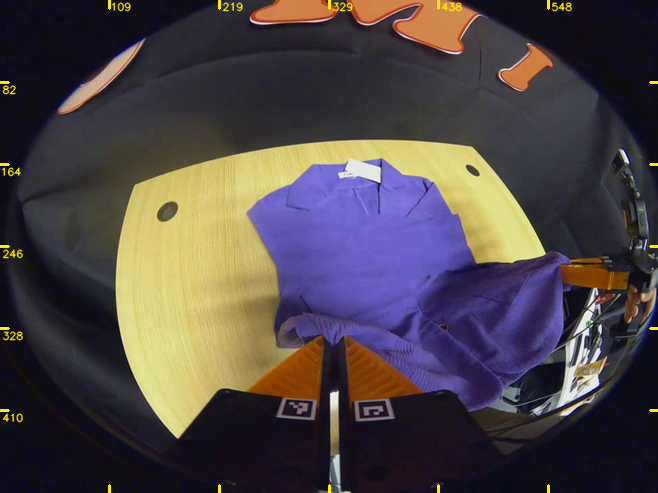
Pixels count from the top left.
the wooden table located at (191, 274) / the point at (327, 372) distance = 28.2 cm
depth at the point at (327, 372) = 9.1 cm
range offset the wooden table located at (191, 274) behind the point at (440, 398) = 22.6 cm
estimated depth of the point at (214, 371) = 22.7 cm
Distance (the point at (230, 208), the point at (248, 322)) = 20.8 cm
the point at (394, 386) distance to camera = 7.6 cm
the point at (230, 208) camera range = 33.5 cm
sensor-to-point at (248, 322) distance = 26.4 cm
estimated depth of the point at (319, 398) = 6.9 cm
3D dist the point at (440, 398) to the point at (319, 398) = 4.8 cm
